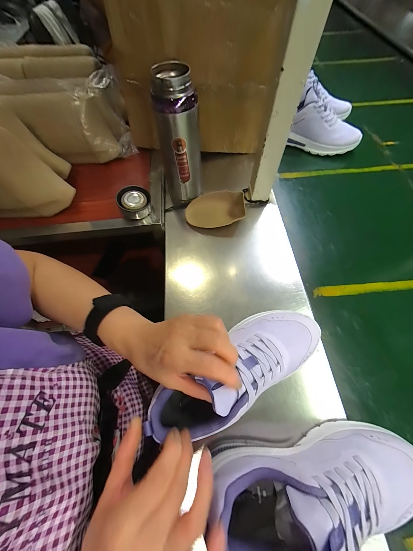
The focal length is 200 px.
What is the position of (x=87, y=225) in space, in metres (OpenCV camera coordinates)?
(-0.250, -0.106, 0.416)

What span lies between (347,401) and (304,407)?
8.7 cm

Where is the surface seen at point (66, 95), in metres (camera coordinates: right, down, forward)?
(-0.293, -0.376, 0.414)

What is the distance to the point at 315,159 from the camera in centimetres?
59.3

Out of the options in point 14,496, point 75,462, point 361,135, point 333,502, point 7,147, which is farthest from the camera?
point 361,135

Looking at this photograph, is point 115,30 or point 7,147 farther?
point 115,30

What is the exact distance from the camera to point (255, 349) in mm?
254

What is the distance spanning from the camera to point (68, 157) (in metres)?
0.492

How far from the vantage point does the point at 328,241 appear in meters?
0.457

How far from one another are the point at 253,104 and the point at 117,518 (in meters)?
0.701

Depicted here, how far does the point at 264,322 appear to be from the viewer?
0.299m

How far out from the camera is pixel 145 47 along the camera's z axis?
474mm

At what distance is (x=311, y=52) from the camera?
0.251 meters

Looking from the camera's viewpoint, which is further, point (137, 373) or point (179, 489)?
point (137, 373)

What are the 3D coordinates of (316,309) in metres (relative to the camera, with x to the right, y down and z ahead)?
(0.216, 0.066, 0.388)

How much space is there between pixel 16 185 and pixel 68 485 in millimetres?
468

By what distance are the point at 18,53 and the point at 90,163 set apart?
316mm

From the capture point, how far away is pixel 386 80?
0.892 m

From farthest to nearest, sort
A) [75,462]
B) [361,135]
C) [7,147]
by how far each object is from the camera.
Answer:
[361,135] > [7,147] > [75,462]

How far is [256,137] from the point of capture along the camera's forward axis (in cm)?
55.6

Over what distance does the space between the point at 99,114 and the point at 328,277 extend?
0.640 meters

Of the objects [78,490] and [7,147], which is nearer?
[78,490]

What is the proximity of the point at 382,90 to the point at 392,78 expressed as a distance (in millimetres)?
45
